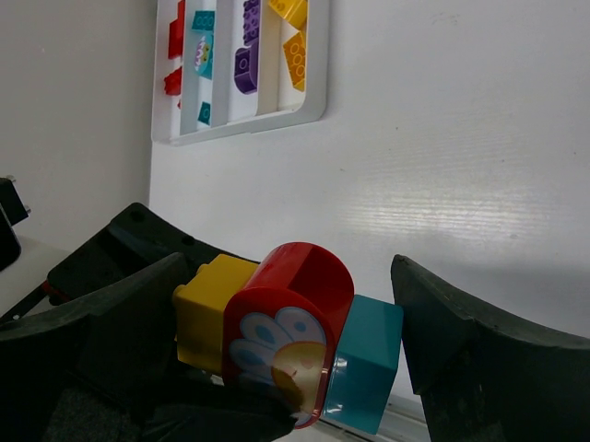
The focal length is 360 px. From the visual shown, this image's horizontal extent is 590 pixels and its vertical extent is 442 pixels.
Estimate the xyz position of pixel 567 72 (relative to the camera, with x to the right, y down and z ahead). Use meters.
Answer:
(0.215, -0.119, 0.291)

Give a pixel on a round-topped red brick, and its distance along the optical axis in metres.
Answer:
(295,319), 0.108 metres

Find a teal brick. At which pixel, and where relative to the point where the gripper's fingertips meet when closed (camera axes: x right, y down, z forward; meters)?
[367,367], offset (0.025, 0.025, -0.043)

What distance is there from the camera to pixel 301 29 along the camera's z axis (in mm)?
440

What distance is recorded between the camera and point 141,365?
10.8 cm

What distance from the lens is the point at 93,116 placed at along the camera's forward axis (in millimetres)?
656

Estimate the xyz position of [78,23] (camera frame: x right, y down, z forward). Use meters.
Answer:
(-0.400, -0.348, 0.637)

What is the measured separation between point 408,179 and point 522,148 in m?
0.103

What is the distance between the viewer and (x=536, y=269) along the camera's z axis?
29.8cm

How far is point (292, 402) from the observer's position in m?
0.120

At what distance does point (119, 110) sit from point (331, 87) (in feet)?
1.531

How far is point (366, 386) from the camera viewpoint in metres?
0.108

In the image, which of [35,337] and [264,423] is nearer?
[35,337]

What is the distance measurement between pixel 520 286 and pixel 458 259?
5.5 cm

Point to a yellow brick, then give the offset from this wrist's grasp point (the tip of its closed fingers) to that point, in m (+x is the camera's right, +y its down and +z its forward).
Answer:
(207, 312), offset (-0.026, 0.012, -0.029)

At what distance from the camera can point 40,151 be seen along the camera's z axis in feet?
1.952

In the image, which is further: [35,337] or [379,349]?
[379,349]

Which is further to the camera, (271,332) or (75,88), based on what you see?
(75,88)

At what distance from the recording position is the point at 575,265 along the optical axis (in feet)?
0.927
